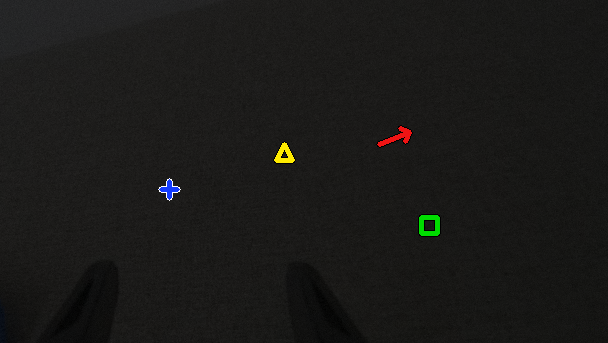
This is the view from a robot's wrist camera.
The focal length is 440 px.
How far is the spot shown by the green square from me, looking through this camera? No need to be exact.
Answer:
approx. 19 cm
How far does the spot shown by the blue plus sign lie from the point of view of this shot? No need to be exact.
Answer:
approx. 21 cm
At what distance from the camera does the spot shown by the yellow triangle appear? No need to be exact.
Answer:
approx. 22 cm
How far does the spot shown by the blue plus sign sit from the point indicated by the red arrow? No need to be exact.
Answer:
approx. 11 cm
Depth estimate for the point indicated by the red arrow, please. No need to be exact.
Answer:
approx. 22 cm
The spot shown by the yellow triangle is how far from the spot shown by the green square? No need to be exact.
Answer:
approx. 7 cm
